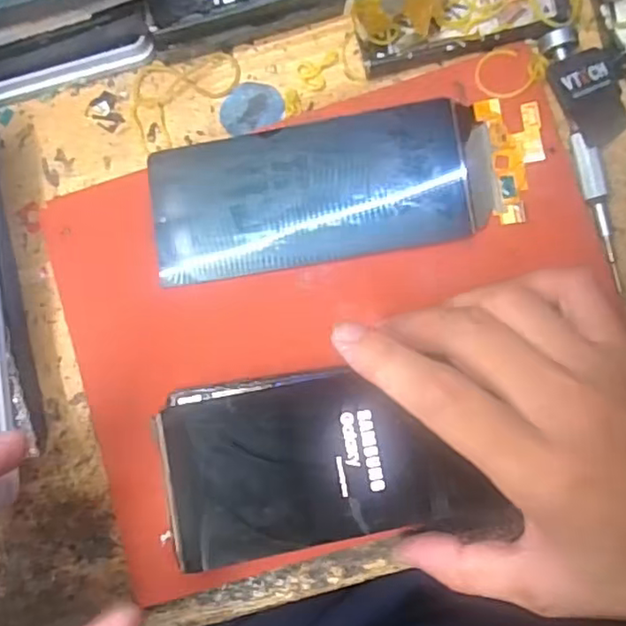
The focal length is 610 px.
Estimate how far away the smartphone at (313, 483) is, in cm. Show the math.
Edges: (175, 554), (512, 506)
Actual size parallel to the image plane ≈ 14.5 cm
Apparent size = √((512 − 175)² + (554 − 506)²) = 340 px
Depth = focal length × actual size ÷ apparent size = 610 × 14.5 ÷ 340 = 26.0 cm
